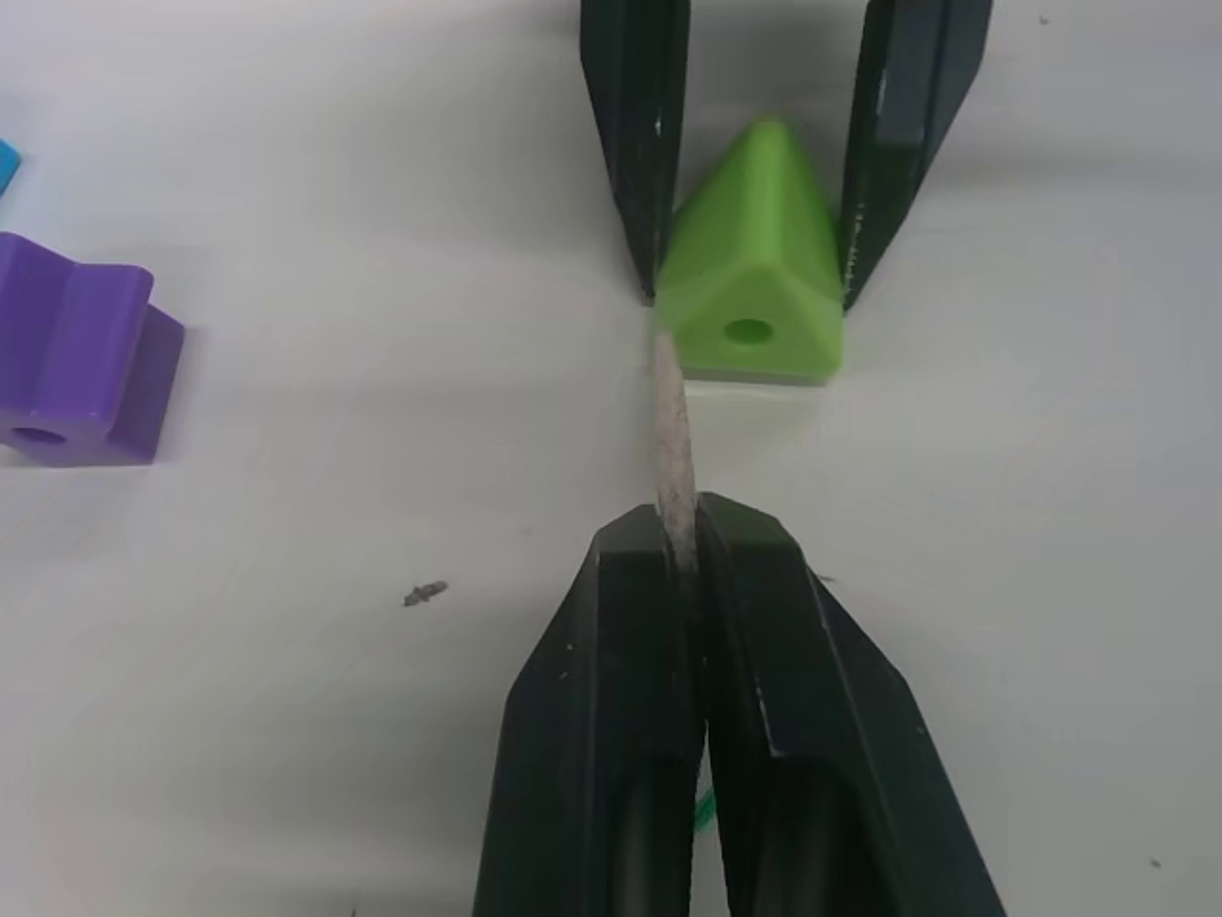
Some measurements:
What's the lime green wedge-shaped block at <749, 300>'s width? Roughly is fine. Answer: 1 inch
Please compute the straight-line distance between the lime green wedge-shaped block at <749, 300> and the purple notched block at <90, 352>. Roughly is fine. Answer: 4 inches
